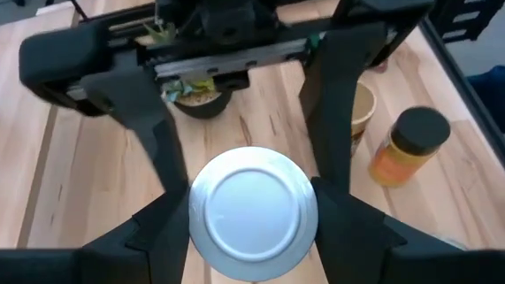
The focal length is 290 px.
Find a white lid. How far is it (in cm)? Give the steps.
Position in the image: (252, 205)
Opposite edges: (253, 147), (253, 280)
Size in pixels = 280 - 147 = 133 px
True size: about 4.4 cm
Depth = focal length * true size / size in pixels = 290 * 4.4 / 133 = 9.6 cm
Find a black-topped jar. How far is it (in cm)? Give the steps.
Position in the image: (419, 132)
Opposite edges: (389, 131), (424, 161)
Size in pixels = sqrt((424 - 389)^2 + (161 - 131)^2) = 46 px
True size: about 4.4 cm
Depth = focal length * true size / size in pixels = 290 * 4.4 / 46 = 27.7 cm
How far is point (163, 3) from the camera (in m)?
0.13
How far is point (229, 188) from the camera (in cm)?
9.8
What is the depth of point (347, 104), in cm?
12.7
